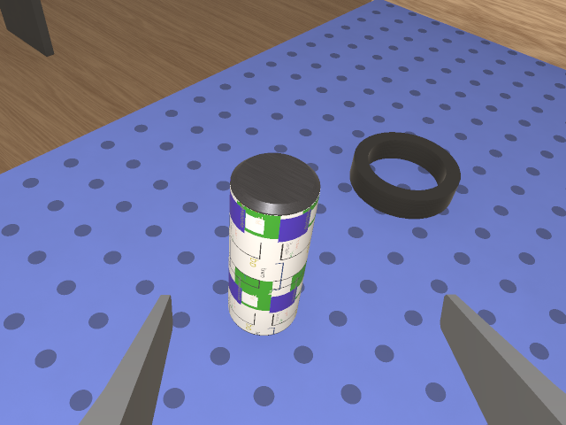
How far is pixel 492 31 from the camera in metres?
0.741

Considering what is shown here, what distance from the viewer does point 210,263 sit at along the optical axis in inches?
15.90

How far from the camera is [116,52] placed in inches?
85.88

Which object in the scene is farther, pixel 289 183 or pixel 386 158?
pixel 386 158

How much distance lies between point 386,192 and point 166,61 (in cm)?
193.3

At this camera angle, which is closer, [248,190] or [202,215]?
[248,190]

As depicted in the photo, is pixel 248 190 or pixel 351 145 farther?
pixel 351 145

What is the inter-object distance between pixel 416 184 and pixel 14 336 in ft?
1.243

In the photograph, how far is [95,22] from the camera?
236.9 cm

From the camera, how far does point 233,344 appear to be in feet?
1.160

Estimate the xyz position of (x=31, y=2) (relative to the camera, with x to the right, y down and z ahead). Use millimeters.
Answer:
(-1006, -840, 1935)

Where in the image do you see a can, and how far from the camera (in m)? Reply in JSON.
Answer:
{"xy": [269, 240], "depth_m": 0.282}

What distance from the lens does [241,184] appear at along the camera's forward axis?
0.906ft

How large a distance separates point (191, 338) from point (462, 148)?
36.7 cm

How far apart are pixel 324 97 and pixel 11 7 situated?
2067mm

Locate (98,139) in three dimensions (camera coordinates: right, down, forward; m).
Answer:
(-0.192, -0.076, 0.505)

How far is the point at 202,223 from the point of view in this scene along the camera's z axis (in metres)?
0.435

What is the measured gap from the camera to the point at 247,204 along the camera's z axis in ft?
0.887
